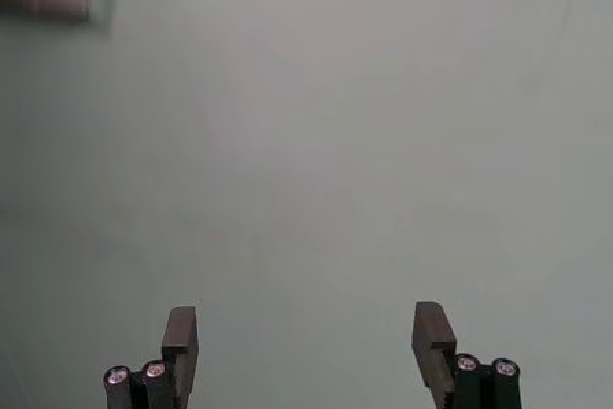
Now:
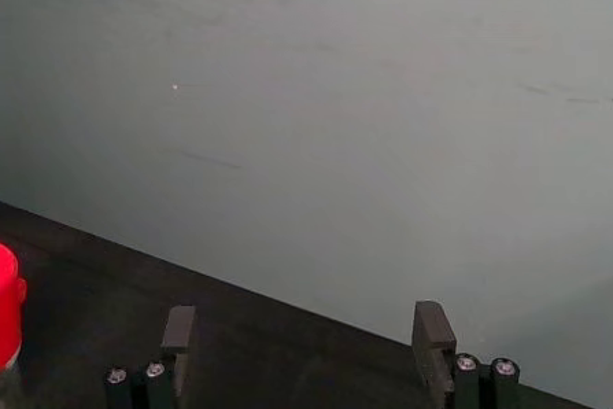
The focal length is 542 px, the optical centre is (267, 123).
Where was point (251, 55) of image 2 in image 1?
[228, 304]
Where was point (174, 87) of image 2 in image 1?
[156, 331]
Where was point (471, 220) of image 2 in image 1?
out of view
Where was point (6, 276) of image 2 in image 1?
out of view
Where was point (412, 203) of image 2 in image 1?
out of view
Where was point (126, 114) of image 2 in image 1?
[109, 357]
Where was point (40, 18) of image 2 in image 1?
[37, 261]
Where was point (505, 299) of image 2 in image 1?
out of view
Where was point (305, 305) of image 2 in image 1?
out of view
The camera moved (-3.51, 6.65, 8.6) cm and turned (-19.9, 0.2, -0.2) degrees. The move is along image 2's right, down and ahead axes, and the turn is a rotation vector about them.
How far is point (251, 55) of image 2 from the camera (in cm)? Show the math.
Same point in image 1: (228, 304)
Lens distortion: small
Without the rotation = (228, 304) rotated by (19.9, -0.2, 0.2) degrees = (228, 109)
Parallax in y = 109 - 55 = 54 px
Pixels from centre = 109 - 123 = -14 px
Depth = (focal length * move down - pixels from centre * move ahead) / parallax = (542 * 6.65 - (-14) * 8.6) / 54 = (3604.3 - (-120.4)) / 54 = 3724.7 / 54 = 69.0 cm
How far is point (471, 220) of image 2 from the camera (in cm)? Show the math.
Same point in image 1: out of view, so can't triangulate
Estimated depth ≈ 64.8 cm
